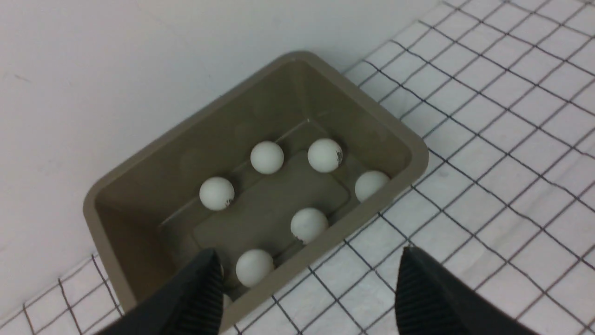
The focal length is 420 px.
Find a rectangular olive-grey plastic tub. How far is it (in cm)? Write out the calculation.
Location: (399, 135)
Edge pixels: (114, 289), (376, 103)
Apparent size = sqrt((376 - 114)^2 + (289 - 103)^2) = 321 px
True size ≈ 29.3 cm
Depth = focal length * true size / apparent size = 420 * 29.3 / 321 = 38.3 cm
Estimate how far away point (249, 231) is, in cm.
47.5
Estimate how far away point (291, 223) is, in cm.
43.8
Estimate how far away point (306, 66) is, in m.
0.45
